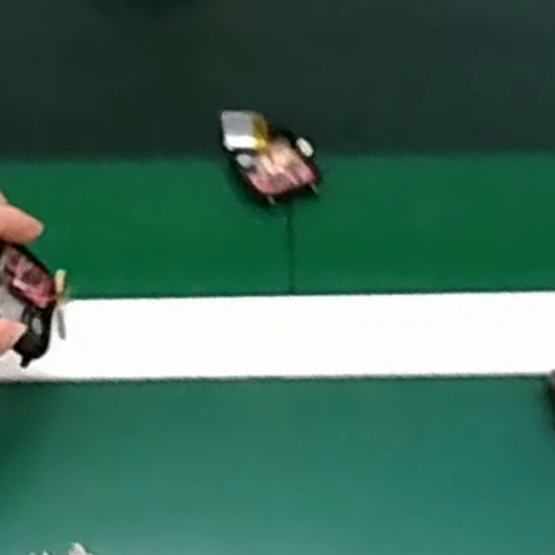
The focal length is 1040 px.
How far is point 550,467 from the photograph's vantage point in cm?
39.7

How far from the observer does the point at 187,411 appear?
41.9 centimetres

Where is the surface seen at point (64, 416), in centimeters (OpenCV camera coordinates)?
(-8.5, 5.6, 41.1)

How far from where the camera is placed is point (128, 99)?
3.766 ft

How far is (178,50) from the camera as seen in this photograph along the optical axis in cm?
114.5

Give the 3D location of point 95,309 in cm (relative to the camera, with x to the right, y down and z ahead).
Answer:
(-7.7, 1.3, 43.3)

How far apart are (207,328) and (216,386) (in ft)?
0.088

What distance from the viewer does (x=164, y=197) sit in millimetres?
489

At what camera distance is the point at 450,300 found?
452 mm

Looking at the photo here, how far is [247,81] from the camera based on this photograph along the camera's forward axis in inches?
45.71

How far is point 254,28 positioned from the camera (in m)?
1.162

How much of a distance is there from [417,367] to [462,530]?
73 mm

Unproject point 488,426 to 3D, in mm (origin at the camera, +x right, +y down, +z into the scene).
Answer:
(82, 58, 409)

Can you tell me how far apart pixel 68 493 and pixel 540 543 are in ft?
0.581

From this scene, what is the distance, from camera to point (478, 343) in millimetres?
434
